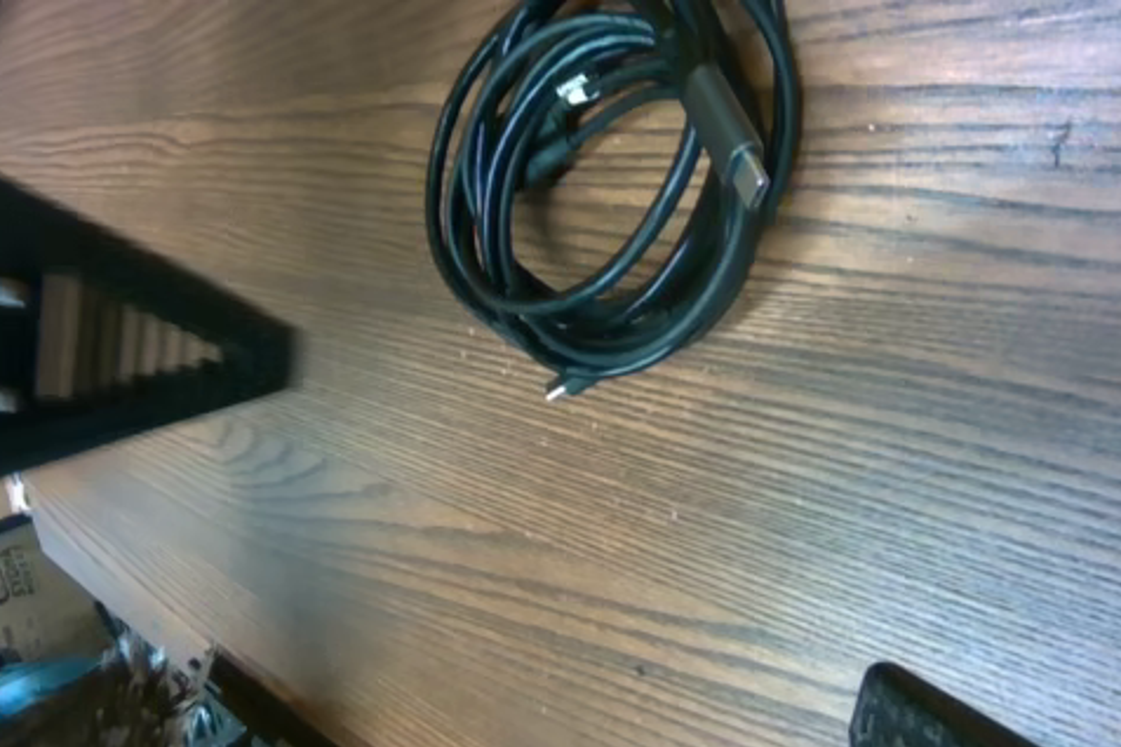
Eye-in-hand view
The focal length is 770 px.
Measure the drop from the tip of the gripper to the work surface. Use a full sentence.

To bring its tips level with the work surface, the hand must descend 13.8 cm.

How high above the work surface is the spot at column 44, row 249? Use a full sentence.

The spot at column 44, row 249 is 14.0 cm above the work surface.

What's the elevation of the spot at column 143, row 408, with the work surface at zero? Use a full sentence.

Measured up from the work surface, the spot at column 143, row 408 is at 13.0 cm.

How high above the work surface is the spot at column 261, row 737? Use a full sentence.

The spot at column 261, row 737 is 2.6 cm above the work surface.

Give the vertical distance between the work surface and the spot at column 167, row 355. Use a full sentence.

The spot at column 167, row 355 is 12.2 cm above the work surface.

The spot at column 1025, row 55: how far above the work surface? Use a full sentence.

Measured up from the work surface, the spot at column 1025, row 55 is at 0.0 cm.

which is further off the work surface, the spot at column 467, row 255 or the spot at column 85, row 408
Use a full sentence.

Of the spot at column 467, row 255 and the spot at column 85, row 408, the spot at column 85, row 408 is higher.

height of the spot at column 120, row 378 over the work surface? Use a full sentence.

Measured up from the work surface, the spot at column 120, row 378 is at 13.2 cm.

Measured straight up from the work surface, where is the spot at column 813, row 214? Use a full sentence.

Relative to the work surface, the height of the spot at column 813, row 214 is 0.0 cm.

